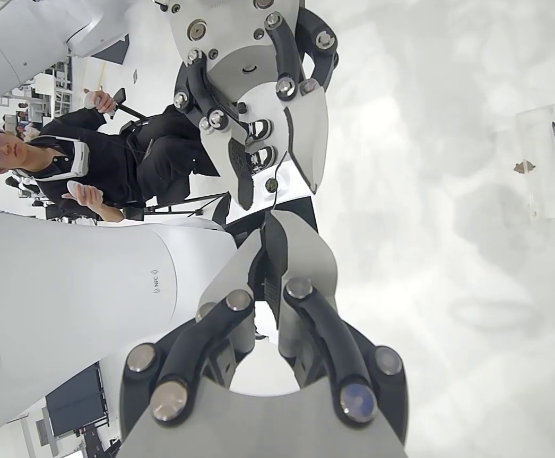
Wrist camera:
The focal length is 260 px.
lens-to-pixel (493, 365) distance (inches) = 9.9
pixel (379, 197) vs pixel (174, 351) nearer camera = pixel (174, 351)
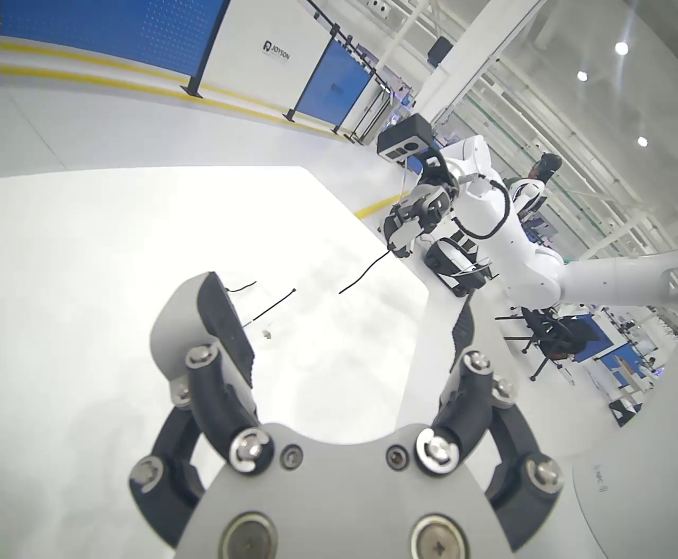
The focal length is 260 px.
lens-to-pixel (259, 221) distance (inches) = 20.0
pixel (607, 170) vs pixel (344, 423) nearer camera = pixel (344, 423)
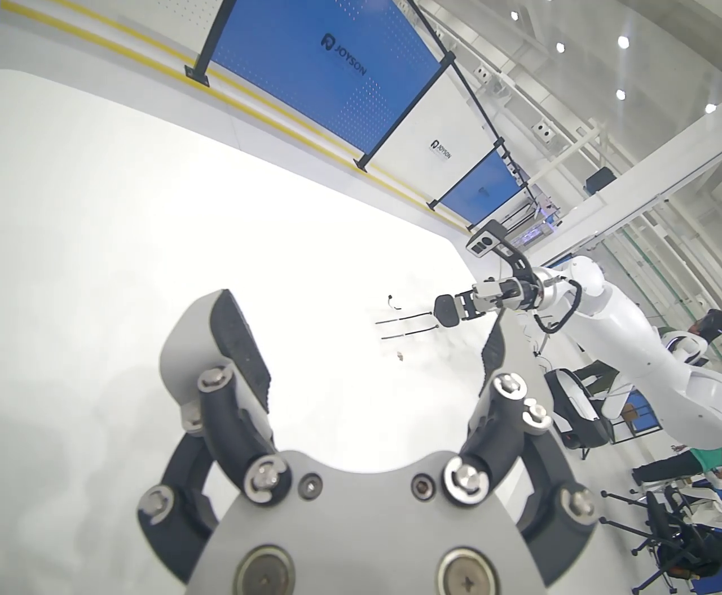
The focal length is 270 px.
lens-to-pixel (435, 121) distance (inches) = 94.5
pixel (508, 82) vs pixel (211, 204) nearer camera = pixel (211, 204)
